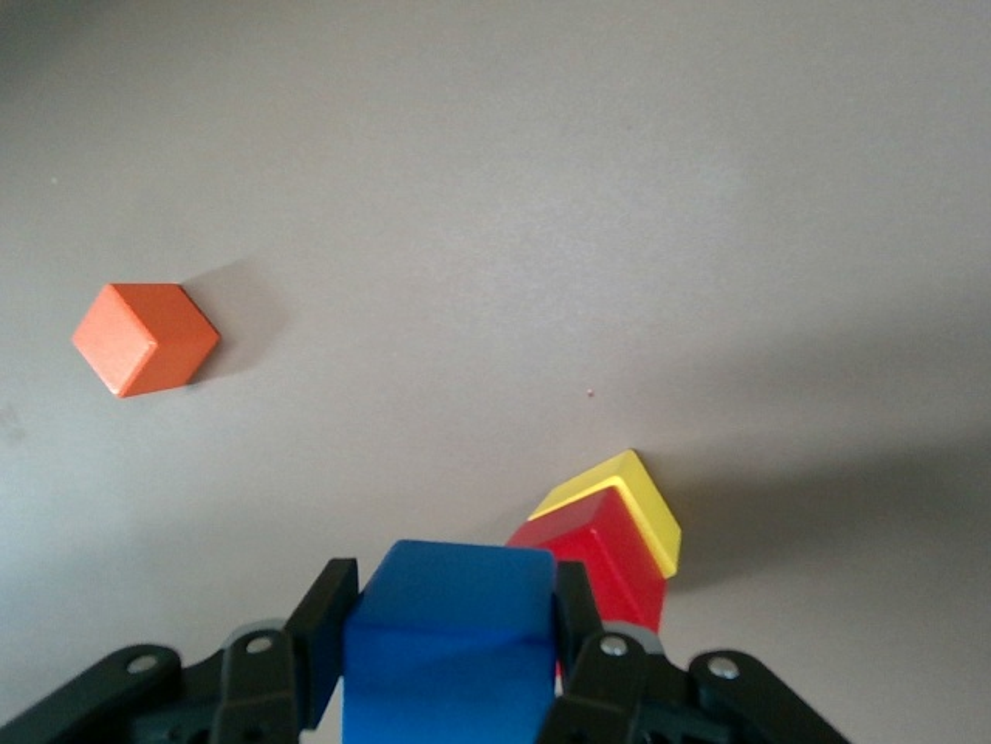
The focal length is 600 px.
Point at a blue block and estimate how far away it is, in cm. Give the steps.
Position in the image: (449, 634)
Edge pixels: (344, 641), (553, 644)
Apparent size = √((553 − 344)² + (644 − 641)²) = 209 px
True size ≈ 4.6 cm
Distance = focal length × true size ÷ apparent size = 600 × 4.6 ÷ 209 = 13.2 cm
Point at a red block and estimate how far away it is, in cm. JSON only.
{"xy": [593, 530], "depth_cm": 22.0}
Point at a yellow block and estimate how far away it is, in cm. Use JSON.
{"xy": [624, 473], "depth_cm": 27.0}
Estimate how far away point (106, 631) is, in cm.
46.2
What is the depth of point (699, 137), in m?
0.274
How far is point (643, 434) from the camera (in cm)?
30.2
